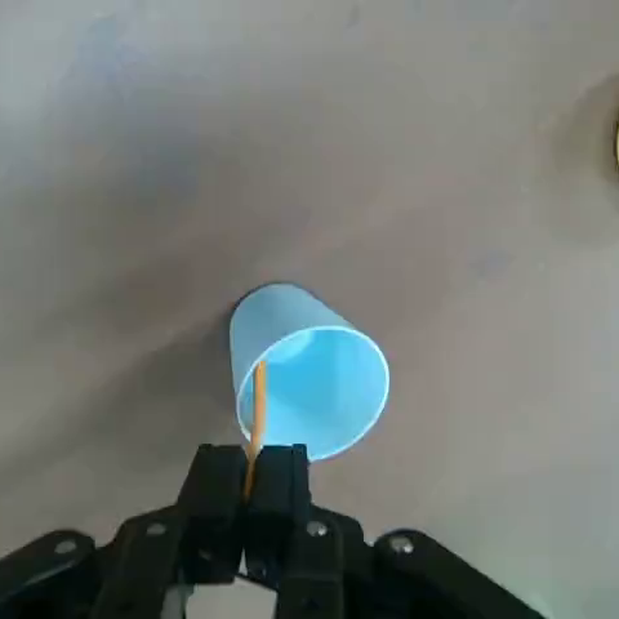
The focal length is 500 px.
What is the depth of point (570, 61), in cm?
29.8
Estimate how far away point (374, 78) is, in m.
0.269
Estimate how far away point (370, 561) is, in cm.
10.1
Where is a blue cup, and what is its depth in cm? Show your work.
Location: (328, 373)
Endpoints: (229, 329), (366, 430)
Span in pixels = √((366 − 229)² + (430 − 329)²) = 170 px
True span ≈ 9.2 cm
Distance from the camera = focal length × true span / span in pixels = 500 × 9.2 / 170 = 27.1 cm
